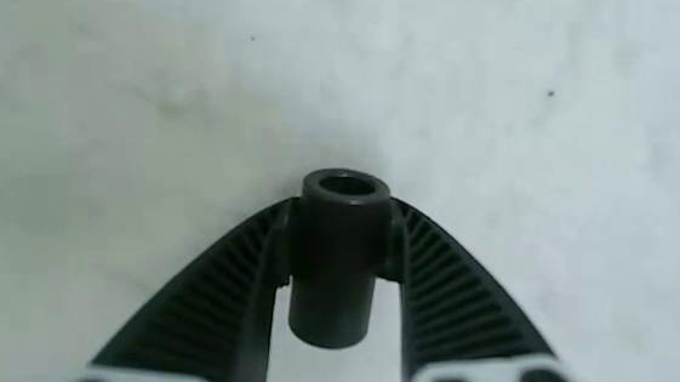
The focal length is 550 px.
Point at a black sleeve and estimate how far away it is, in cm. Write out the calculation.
Pixel: (337, 254)
Opposite edges: (321, 347), (355, 171)
Apparent size = sqrt((355 - 321)^2 + (347 - 171)^2) = 179 px
True size: about 3.8 cm
Depth = focal length * true size / apparent size = 550 * 3.8 / 179 = 11.7 cm
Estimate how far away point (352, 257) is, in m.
0.109
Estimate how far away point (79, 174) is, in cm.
12.3
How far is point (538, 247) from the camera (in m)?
0.132
